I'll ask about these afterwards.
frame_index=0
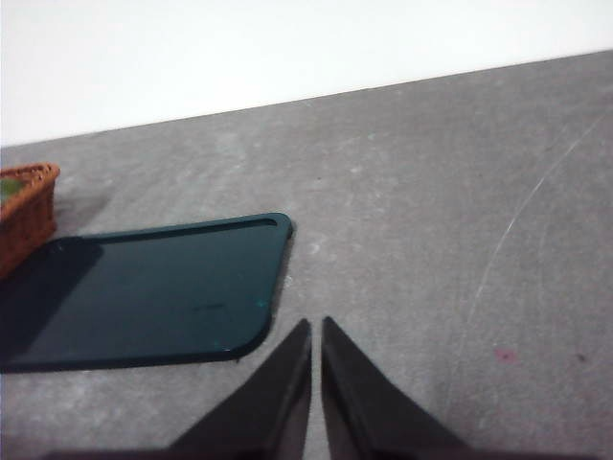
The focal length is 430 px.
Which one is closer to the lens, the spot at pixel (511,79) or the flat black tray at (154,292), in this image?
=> the flat black tray at (154,292)
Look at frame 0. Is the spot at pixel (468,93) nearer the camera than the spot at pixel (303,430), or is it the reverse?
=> the spot at pixel (303,430)
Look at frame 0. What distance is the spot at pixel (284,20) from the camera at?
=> 64.6 cm
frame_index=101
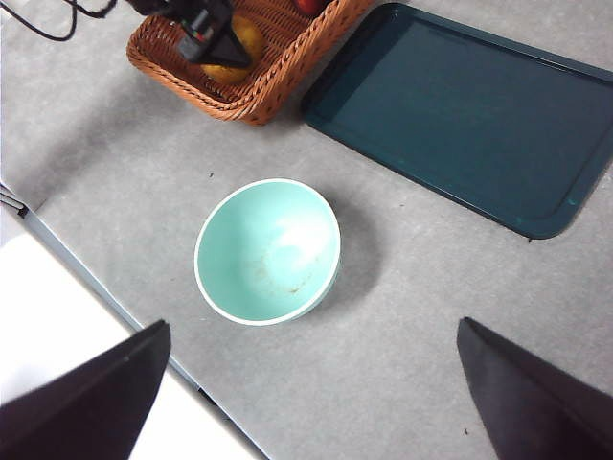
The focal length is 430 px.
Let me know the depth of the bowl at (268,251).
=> 39.2 cm
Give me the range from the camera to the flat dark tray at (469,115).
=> 38.9 cm
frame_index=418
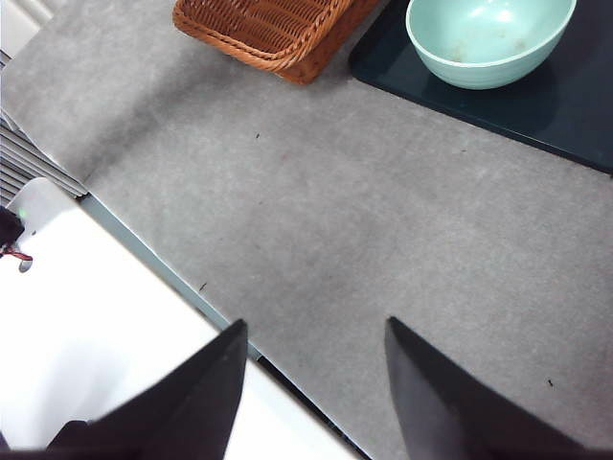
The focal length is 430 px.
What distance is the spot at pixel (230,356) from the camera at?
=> 10.2 cm
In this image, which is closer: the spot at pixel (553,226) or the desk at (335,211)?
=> the spot at pixel (553,226)
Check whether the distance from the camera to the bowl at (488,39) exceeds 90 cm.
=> nope
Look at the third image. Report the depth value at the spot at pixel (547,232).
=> 30.4 cm
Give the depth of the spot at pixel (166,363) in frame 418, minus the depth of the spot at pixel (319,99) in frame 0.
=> -32.8 cm
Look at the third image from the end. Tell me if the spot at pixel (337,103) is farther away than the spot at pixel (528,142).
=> yep
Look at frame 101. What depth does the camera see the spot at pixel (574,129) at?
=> 35.8 cm
